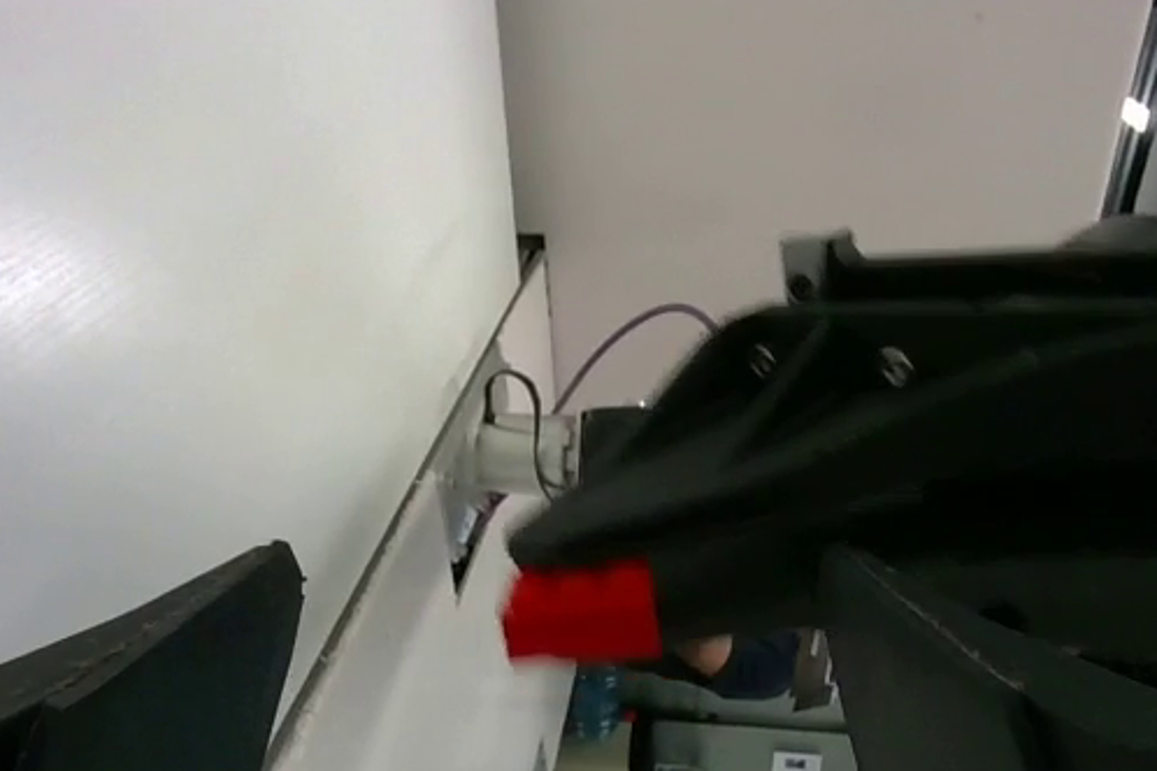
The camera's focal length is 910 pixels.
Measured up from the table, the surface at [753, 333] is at 21.1cm.
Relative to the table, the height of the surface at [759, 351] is 21.2cm.
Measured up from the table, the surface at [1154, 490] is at 27.8cm.
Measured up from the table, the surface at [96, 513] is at 0.0cm.
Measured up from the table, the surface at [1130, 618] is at 27.5cm.
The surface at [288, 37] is 0.0cm above the table.
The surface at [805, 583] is 22.0cm above the table.
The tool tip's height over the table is 17.9cm.
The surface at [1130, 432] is 26.9cm above the table.
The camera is 20.7cm above the table.
